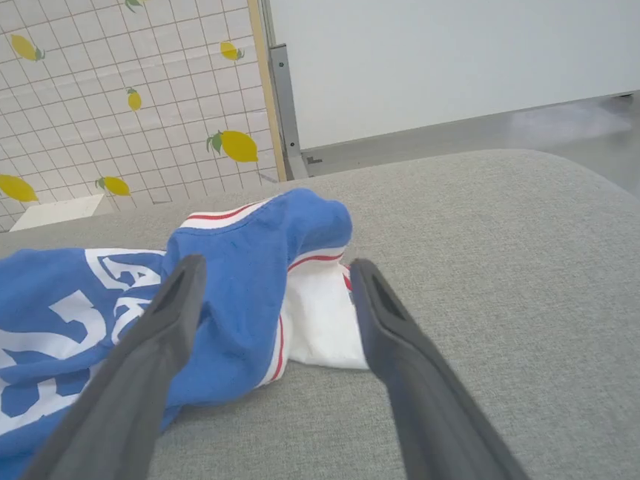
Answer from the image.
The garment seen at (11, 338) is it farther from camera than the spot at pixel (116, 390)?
yep
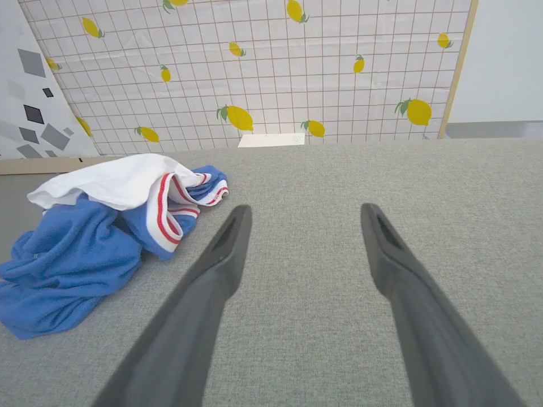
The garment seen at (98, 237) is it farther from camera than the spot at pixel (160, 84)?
nope
